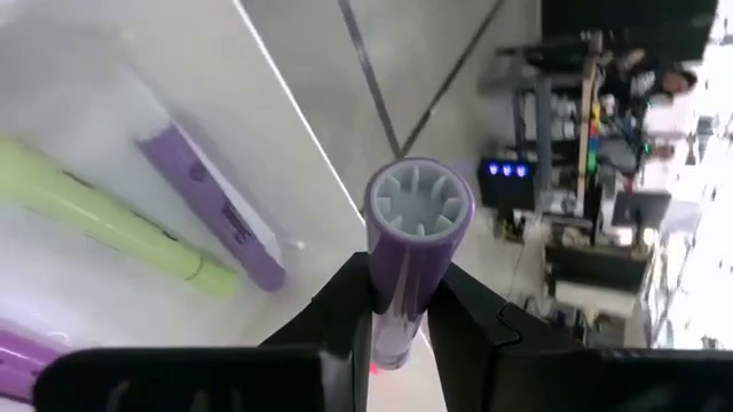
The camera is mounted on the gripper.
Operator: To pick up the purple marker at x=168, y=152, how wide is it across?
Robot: 17 millimetres
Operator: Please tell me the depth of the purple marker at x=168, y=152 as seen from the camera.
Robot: 163 millimetres
